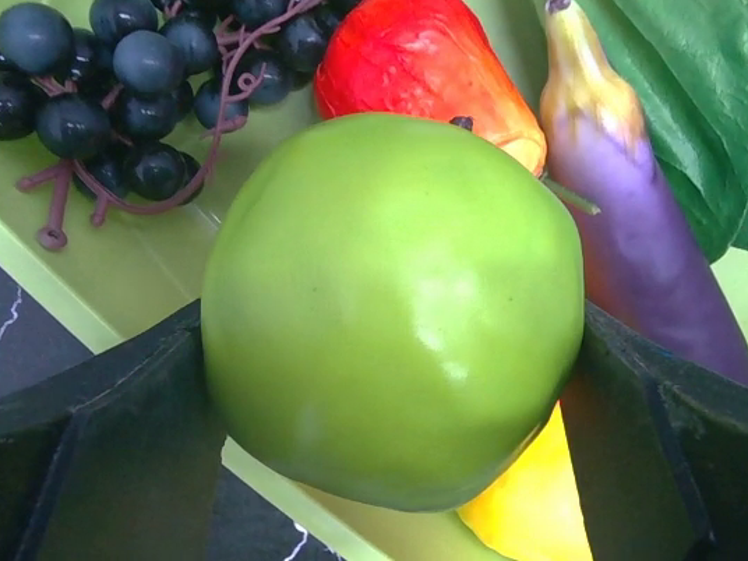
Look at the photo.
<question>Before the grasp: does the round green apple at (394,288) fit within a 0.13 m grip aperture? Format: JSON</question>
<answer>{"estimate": true}</answer>
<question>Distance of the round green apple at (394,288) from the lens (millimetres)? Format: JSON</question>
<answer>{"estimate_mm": 96}</answer>
